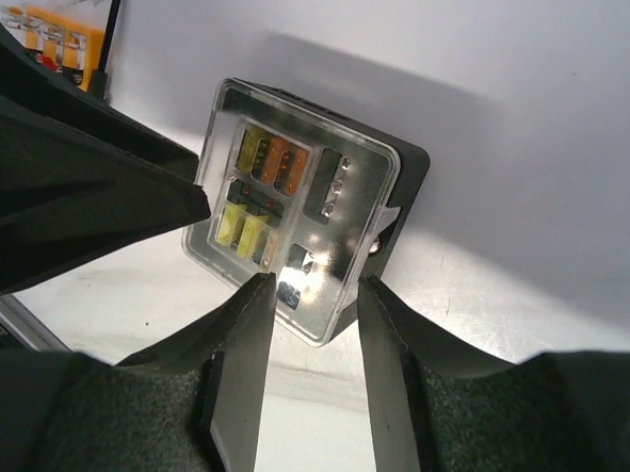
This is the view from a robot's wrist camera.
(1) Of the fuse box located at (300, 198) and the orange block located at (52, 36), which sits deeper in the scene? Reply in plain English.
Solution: Looks like the orange block.
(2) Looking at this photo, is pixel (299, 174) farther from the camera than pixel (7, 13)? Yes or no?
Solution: no
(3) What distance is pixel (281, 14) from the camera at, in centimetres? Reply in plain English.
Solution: Roughly 19.5cm from the viewpoint.
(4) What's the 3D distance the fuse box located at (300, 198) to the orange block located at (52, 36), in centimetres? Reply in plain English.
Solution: Estimated: 22.9cm.
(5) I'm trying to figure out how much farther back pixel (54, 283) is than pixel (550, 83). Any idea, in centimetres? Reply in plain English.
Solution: 20.7cm farther.
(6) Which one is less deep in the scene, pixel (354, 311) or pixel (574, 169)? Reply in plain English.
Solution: Pixel (574, 169) is closer to the camera.
